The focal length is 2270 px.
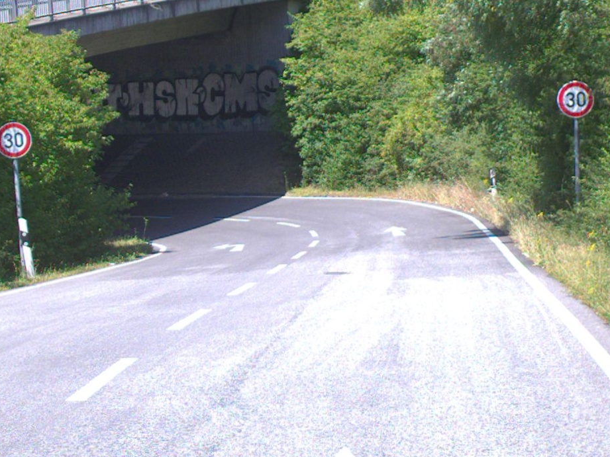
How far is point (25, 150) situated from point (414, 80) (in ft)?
102

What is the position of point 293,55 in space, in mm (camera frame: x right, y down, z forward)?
(-388, -5944, 78032)

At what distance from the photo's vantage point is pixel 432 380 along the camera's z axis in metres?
14.8

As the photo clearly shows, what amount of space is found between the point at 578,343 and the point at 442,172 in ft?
155

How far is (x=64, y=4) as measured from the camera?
55306 mm

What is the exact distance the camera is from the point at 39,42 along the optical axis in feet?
147

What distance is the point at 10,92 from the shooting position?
3841cm

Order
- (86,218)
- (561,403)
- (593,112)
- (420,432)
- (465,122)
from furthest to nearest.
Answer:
(465,122), (86,218), (593,112), (561,403), (420,432)

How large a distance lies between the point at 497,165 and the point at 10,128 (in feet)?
69.7

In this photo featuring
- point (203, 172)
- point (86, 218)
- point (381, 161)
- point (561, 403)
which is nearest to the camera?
point (561, 403)

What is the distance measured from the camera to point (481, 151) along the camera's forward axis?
200 ft

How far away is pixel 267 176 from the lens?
241 feet

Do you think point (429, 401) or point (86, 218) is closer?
point (429, 401)

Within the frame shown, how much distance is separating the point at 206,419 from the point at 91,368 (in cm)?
359

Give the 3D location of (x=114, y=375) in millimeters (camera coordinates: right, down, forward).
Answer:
(-1322, 1018, 15781)

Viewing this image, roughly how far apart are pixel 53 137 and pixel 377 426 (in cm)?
2568

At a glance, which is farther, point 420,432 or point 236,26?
point 236,26

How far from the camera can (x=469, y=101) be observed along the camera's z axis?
6443cm

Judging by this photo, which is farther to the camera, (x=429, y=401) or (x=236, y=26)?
(x=236, y=26)

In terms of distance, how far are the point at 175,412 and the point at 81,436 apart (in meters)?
1.24

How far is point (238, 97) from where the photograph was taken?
7976cm

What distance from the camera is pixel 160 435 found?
1224 cm

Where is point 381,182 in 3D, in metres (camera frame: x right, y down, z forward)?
(2.30, -1.37, 67.84)
